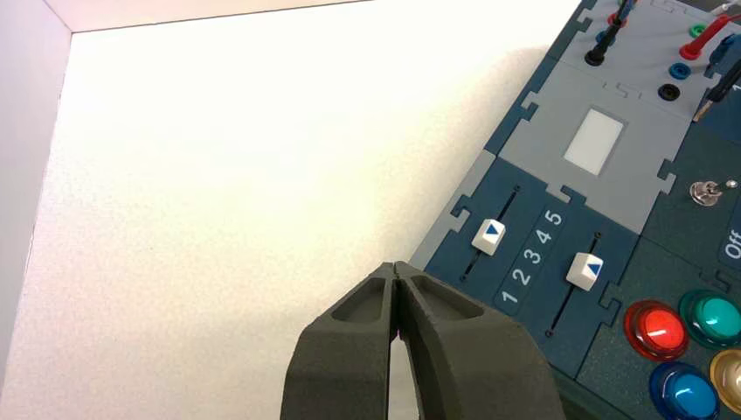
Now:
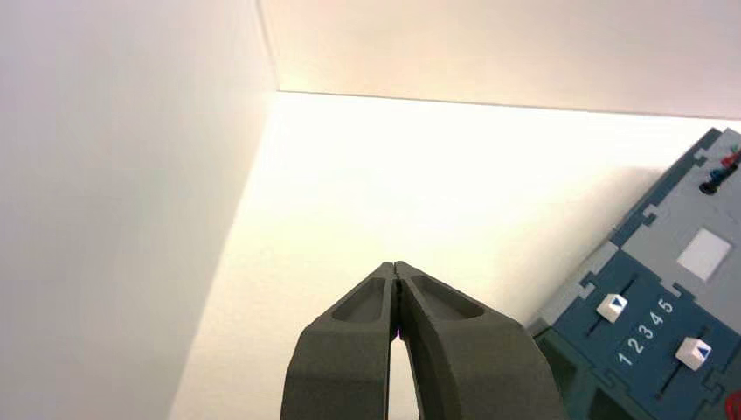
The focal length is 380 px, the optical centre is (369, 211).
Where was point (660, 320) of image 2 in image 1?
[547, 237]
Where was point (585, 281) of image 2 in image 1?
[459, 208]
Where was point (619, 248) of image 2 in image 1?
[496, 157]
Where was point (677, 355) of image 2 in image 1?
[568, 278]
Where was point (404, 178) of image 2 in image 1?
[251, 117]
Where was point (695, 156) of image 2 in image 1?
[578, 20]
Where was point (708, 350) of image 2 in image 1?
[599, 264]
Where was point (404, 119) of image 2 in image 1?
[243, 41]
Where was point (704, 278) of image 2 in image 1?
[595, 172]
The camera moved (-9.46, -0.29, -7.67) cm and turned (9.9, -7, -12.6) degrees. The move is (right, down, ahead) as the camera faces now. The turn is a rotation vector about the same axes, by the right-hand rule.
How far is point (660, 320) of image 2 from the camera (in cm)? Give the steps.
Same point in image 1: (547, 237)
Lens distortion: small
Corrected for the turn = (547, 237) rotated by (-9.9, 7, 12.6) degrees = (596, 357)
Parallax in x = 596 − 660 = -64 px
Pixels from centre = 596 − 369 = 227 px
Depth = (focal length × move right − pixels from centre × move ahead) ÷ parallax = (380 × (-9.46) − 227 × (-7.67)) ÷ (-64) = (-3594.8 − (-1741.09)) ÷ (-64) = -1853.71 ÷ (-64) = 29.0 cm
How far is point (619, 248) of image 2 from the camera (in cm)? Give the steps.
Same point in image 1: (496, 157)
Lens distortion: small
Corrected for the turn = (496, 157) rotated by (-9.9, 7, 12.6) degrees = (551, 257)
Parallax in x = 551 − 619 = -68 px
Pixels from centre = 551 − 369 = 182 px
Depth = (focal length × move right − pixels from centre × move ahead) ÷ parallax = (380 × (-9.46) − 182 × (-7.67)) ÷ (-68) = (-3594.8 − (-1395.94)) ÷ (-68) = -2198.86 ÷ (-68) = 32.3 cm
